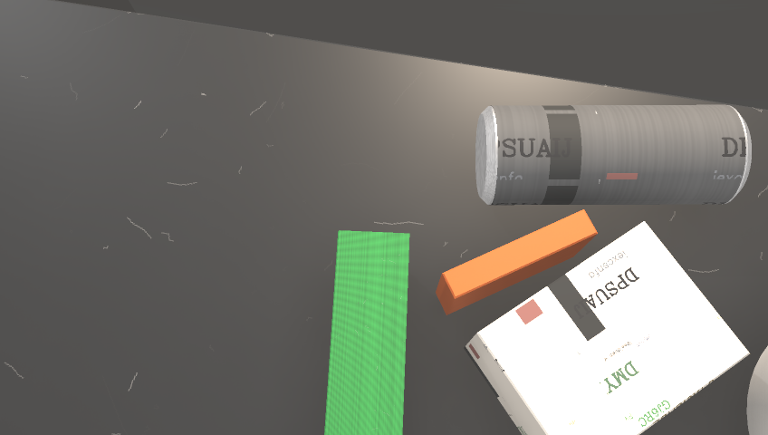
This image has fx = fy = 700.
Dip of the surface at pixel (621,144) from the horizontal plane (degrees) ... 11
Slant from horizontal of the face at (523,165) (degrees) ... 33
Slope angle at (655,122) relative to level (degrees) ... 16
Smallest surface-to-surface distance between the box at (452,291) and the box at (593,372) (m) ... 0.008
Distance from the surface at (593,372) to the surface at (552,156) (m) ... 0.107
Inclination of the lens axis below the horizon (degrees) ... 73
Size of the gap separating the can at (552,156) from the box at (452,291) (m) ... 0.011
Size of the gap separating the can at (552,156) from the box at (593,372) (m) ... 0.020
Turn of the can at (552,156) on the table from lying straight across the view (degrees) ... 0
